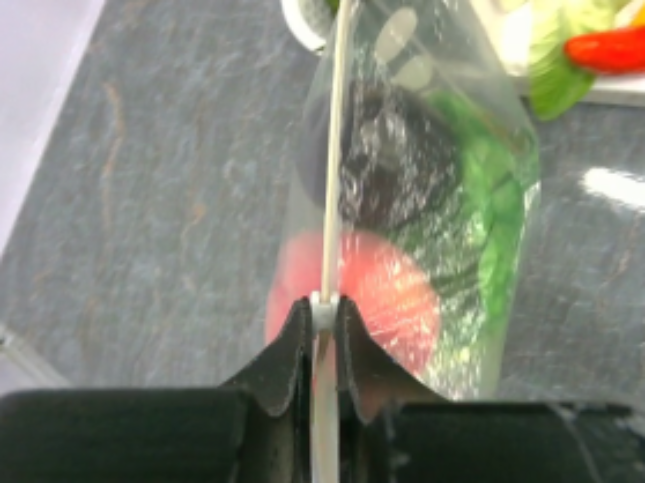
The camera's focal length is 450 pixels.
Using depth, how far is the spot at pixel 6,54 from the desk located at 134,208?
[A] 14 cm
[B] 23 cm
[B] 23 cm
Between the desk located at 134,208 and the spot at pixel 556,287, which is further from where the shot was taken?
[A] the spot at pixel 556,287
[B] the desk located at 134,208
[B] the desk located at 134,208
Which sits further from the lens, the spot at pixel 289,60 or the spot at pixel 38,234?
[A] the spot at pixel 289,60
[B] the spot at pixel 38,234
[B] the spot at pixel 38,234
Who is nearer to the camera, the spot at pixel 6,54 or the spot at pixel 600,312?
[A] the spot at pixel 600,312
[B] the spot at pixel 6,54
[A] the spot at pixel 600,312
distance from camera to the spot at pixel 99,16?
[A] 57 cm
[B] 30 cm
[A] 57 cm
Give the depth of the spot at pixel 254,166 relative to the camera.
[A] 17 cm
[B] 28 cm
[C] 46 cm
[C] 46 cm
